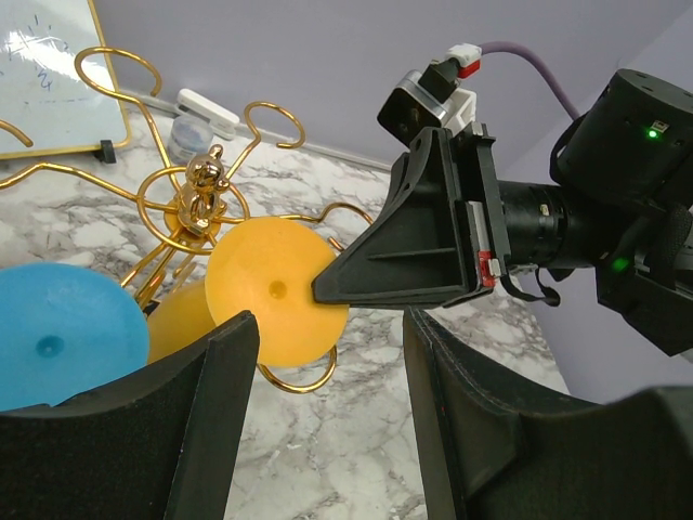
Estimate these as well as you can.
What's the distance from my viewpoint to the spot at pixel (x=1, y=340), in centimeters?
16.1
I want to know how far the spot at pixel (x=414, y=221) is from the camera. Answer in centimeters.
23.8
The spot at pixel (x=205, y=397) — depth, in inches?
3.7
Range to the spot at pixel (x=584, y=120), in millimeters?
247
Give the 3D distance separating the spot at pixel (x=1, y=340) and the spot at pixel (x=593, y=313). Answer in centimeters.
93.9
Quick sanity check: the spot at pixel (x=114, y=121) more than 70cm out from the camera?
No
